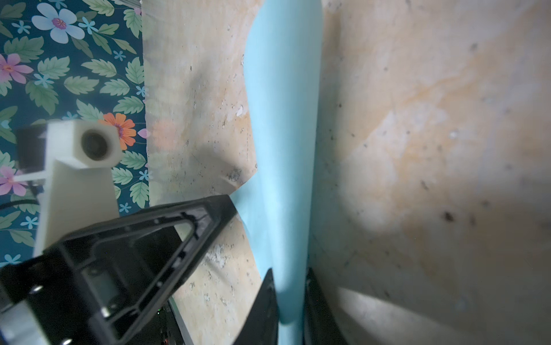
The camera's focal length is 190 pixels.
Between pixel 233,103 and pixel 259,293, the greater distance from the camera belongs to pixel 233,103.
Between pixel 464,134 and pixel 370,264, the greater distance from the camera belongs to pixel 370,264.
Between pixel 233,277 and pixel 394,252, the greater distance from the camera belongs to pixel 233,277.
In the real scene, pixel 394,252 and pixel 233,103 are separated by 5.2 inches, point to point.
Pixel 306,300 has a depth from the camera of 3.0 inches.
